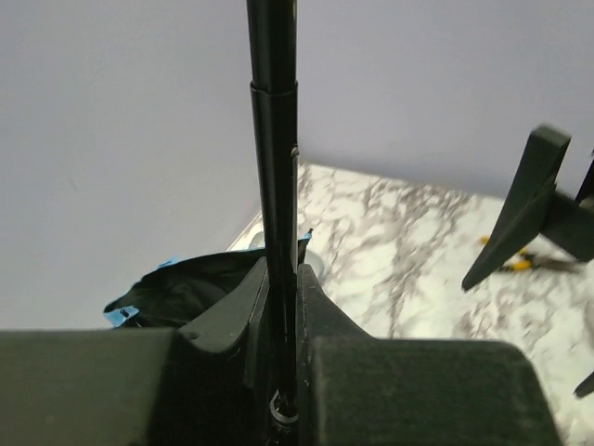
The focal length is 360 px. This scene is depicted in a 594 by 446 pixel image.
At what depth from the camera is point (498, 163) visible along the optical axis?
30.00 inches

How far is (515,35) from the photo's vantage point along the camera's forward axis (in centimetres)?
59.4

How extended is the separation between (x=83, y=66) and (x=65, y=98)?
0.169 ft

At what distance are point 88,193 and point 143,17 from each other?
0.278 metres

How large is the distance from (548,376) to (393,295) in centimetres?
25.3

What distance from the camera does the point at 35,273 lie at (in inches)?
19.63

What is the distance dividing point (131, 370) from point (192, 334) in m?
0.046

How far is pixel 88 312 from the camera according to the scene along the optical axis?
0.580 metres

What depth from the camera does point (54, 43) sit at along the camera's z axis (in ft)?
1.489

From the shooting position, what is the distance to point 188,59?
62.8 centimetres

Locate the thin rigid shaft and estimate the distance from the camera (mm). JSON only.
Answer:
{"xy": [275, 186], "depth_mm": 84}

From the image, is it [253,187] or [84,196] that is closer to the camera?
[84,196]

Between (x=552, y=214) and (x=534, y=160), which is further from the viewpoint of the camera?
(x=552, y=214)

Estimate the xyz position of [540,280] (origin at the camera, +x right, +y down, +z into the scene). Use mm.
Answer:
(417, 91, 623)

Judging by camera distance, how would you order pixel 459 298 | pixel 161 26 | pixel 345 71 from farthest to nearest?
pixel 345 71 → pixel 459 298 → pixel 161 26

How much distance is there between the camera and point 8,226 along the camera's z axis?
0.457 metres

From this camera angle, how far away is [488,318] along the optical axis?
0.594 m

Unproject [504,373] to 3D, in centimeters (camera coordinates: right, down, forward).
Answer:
(1.8, 1.3, 3.2)
